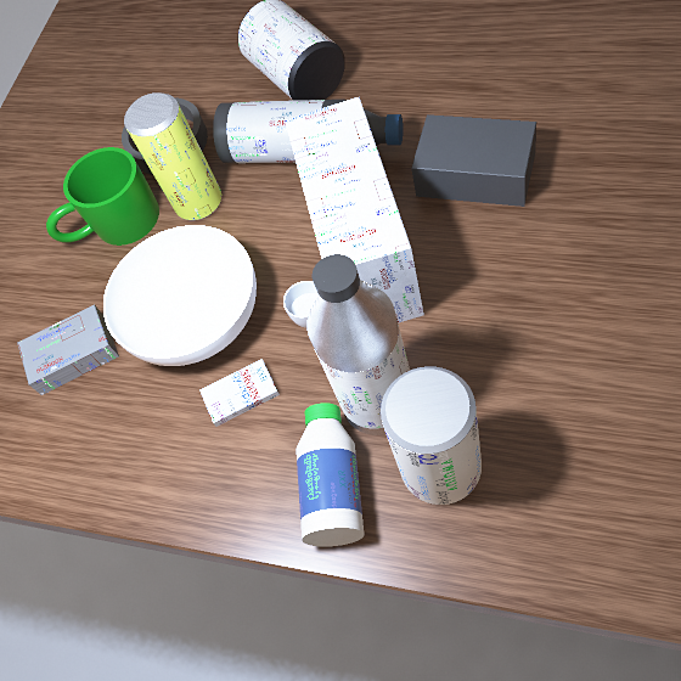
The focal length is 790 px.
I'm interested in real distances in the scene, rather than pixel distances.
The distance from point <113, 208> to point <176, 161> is 85 millimetres.
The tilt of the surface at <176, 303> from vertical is 90 degrees.
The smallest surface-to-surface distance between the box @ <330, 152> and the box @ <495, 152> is 30 millimetres.
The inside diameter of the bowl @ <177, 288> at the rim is 140 millimetres.
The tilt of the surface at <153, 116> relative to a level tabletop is 0 degrees.
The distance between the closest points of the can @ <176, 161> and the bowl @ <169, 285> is 45 millimetres.
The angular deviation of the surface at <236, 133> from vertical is 47 degrees.
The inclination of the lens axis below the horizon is 59 degrees.
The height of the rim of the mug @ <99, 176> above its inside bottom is 61 millimetres.
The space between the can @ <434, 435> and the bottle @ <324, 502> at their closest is 33 millimetres.
